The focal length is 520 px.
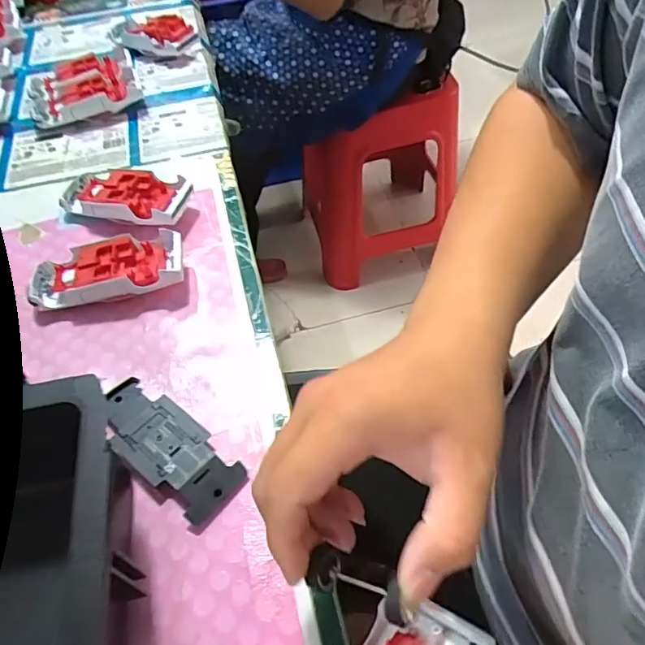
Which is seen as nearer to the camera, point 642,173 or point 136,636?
point 642,173

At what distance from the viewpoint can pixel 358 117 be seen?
3.322 ft

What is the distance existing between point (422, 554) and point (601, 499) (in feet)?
0.347

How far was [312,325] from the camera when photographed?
1302 millimetres

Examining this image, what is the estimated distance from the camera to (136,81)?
606mm

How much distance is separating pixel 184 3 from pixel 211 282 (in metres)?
0.556

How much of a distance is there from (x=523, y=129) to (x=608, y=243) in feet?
0.500

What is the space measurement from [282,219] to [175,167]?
96.0cm

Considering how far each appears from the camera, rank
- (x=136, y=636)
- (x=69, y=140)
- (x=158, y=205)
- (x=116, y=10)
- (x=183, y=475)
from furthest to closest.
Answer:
(x=116, y=10) → (x=69, y=140) → (x=158, y=205) → (x=183, y=475) → (x=136, y=636)

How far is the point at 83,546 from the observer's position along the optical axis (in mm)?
269

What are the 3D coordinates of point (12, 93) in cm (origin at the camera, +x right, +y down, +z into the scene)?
(-38.2, -28.3, 63.6)

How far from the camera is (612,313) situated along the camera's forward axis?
23.3cm

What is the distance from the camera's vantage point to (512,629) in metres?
0.336

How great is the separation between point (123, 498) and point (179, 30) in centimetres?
57.4

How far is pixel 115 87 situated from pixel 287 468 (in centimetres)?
56.0

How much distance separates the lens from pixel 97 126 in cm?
59.9

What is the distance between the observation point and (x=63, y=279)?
439 mm

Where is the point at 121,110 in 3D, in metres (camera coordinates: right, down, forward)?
(-0.232, -0.245, 0.593)

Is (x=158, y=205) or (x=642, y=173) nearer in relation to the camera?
(x=642, y=173)

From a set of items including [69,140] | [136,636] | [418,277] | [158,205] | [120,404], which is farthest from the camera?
[418,277]

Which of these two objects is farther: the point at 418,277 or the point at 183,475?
the point at 418,277

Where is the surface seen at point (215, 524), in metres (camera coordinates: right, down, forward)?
(-0.068, 0.129, 0.329)

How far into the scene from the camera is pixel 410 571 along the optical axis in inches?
8.00
